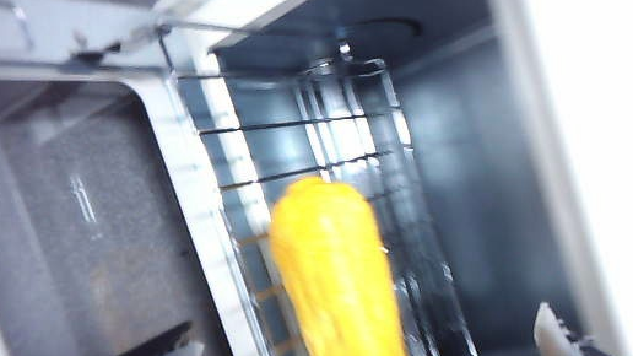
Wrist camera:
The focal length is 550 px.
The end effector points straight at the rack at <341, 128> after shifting 0.8 inches left and 0.0 inches up.
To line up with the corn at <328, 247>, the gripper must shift left.
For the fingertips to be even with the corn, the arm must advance 3.2 inches.
